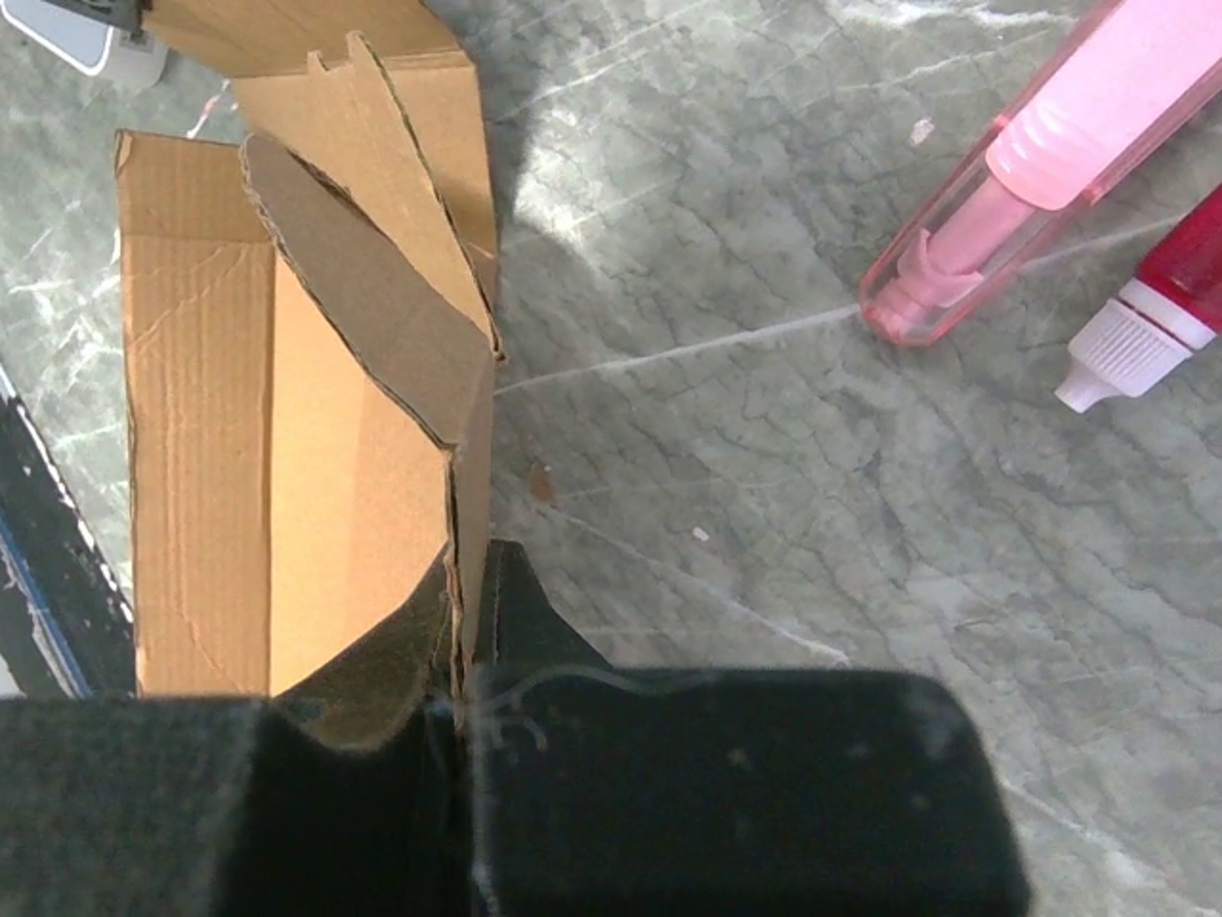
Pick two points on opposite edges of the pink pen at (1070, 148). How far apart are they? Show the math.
Physical size ≈ 2.4 cm
Endpoints: (1022, 95), (1108, 190)
Size in pixels = √((1108 - 1022)² + (190 - 95)²) = 128 px
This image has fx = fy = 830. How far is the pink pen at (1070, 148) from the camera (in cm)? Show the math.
Distance = focal length × physical size / size in pixels = 830 × 2.4 / 128 = 15.6 cm
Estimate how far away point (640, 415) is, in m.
0.224
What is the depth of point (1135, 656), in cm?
17.5
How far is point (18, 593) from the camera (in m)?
0.407
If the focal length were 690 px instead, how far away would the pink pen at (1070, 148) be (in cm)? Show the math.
Distance = focal length × physical size / size in pixels = 690 × 2.4 / 128 = 12.9 cm
